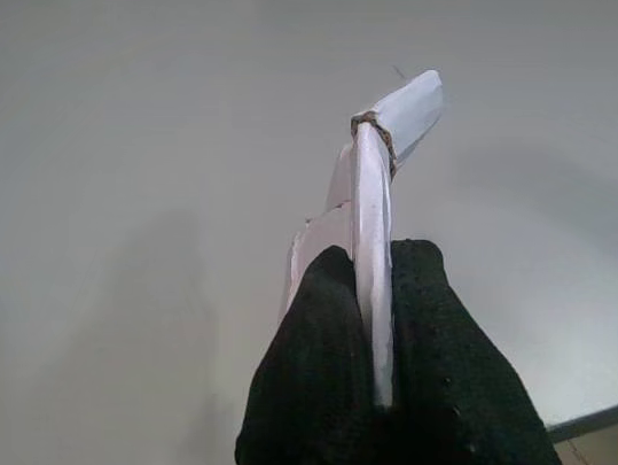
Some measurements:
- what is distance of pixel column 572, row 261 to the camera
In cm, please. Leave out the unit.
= 23.4
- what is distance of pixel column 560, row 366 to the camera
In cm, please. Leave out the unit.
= 19.2
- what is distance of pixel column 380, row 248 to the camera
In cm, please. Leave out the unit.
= 7.9
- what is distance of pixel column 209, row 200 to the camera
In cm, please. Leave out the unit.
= 27.7
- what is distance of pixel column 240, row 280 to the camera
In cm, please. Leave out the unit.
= 22.7
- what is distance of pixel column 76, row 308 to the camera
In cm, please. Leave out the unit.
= 22.4
